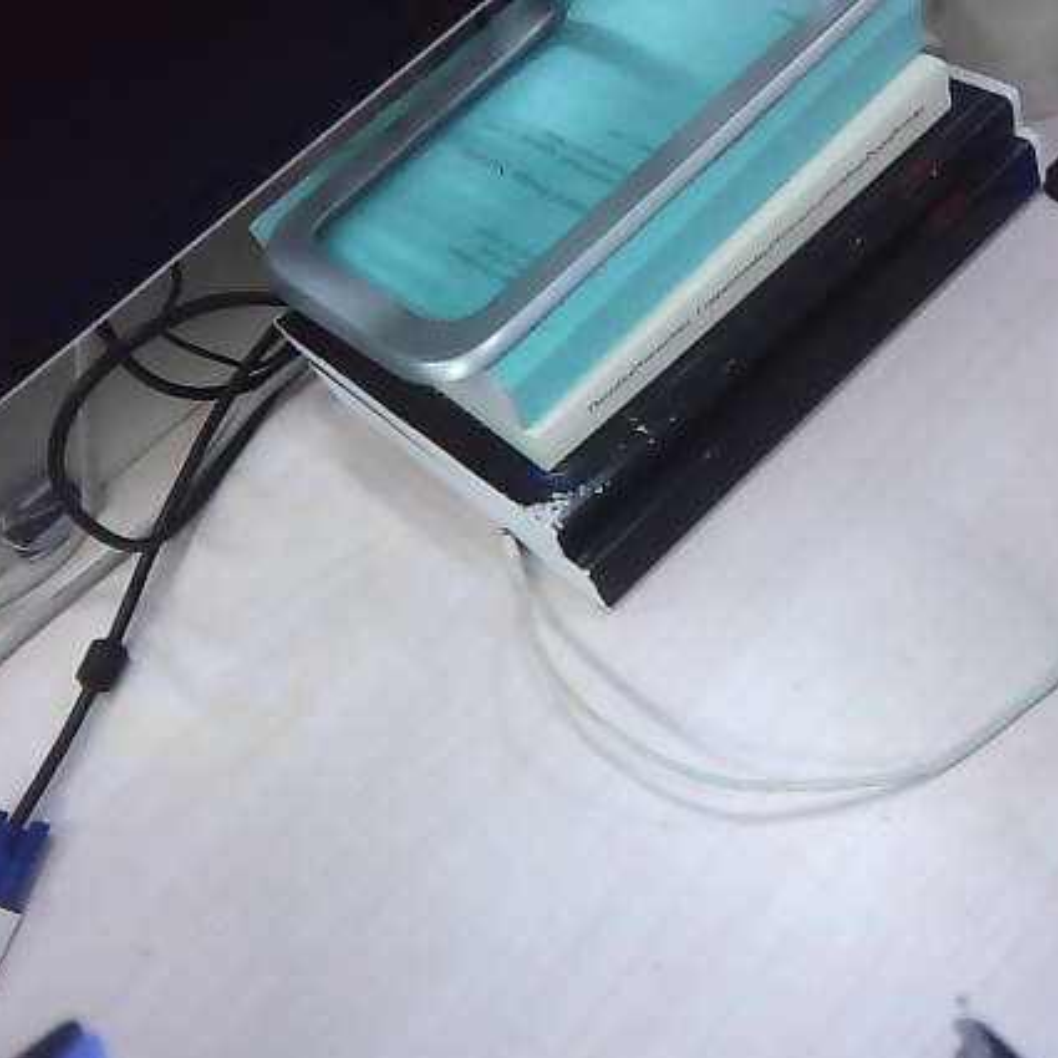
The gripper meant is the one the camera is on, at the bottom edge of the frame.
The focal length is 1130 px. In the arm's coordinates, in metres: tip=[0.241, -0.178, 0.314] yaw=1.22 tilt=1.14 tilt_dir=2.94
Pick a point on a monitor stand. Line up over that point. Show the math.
Monitor stand: at (556, 175)
Going straight down, the gripper lands: below the picture
Error right in the picture: about -0.083 m
Error up in the picture: about 0.395 m
Picture right, in the arm's axes = (cos(yaw), sin(yaw)) = (cos(1.22), sin(1.22)) = (0.344, 0.939)
Picture up, in the arm's axes = (-sin(yaw), cos(yaw)) = (-0.939, 0.344)
Move = error right * picture right + error up * picture up = -0.083 * (0.344, 0.939) + 0.395 * (-0.939, 0.344) = (-0.399, 0.058) m
Goal = tip + move = (0.241, -0.178) + (-0.399, 0.058) = (-0.158, -0.120) m
Distance to move = sqrt((-0.399)^2 + 0.058^2) = 0.403 m
Lined up already (within 0.02 m)? 0.403 >= 0.02, so no
